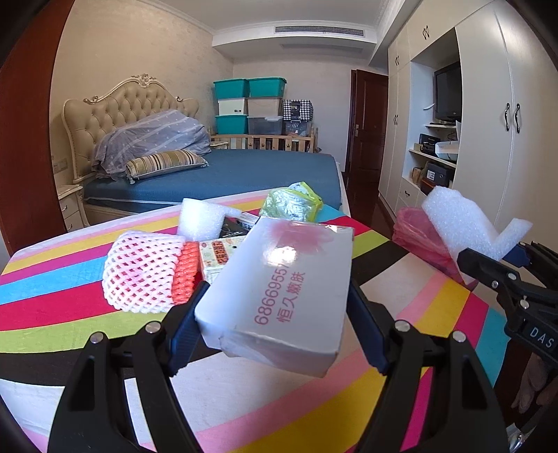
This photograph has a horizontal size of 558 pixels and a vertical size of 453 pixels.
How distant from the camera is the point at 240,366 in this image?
149 millimetres

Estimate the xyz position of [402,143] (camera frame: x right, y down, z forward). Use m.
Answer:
(1.285, -0.891, 1.834)

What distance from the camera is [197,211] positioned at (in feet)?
0.751

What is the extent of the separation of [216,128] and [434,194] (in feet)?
12.357

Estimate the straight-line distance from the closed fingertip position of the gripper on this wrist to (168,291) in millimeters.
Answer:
114

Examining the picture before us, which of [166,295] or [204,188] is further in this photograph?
[204,188]

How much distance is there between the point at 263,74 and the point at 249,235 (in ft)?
14.523

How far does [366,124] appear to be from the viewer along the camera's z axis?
3.225 meters

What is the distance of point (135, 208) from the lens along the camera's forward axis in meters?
1.102

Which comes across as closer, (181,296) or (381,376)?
(381,376)

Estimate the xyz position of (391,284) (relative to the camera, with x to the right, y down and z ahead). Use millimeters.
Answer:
(144, 70, 241)

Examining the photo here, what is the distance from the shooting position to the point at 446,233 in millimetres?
126

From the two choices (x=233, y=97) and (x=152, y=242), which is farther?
(x=233, y=97)

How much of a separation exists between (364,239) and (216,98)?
380.6cm

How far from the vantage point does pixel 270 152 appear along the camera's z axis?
6.711ft

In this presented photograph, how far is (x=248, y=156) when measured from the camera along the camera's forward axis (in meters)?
1.783

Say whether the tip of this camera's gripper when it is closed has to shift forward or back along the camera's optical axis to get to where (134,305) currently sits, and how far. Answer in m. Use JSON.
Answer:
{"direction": "forward", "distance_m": 0.035}

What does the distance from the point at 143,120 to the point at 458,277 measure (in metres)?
2.191

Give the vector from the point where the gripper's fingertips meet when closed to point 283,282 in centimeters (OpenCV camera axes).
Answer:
(0.2, -1.0, -3.1)

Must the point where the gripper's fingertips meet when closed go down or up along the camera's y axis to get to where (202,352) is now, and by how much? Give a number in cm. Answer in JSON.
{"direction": "down", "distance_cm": 7.1}

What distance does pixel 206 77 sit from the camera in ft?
8.891

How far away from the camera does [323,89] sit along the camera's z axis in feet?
10.783

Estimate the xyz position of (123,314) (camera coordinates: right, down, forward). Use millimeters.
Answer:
(-167, 92, 174)

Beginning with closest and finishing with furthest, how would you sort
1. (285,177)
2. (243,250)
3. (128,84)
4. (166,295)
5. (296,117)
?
(243,250) → (166,295) → (285,177) → (128,84) → (296,117)

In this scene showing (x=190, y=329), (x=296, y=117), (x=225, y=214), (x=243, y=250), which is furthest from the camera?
(x=296, y=117)

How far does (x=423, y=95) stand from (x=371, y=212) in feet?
5.007

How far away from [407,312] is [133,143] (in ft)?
6.082
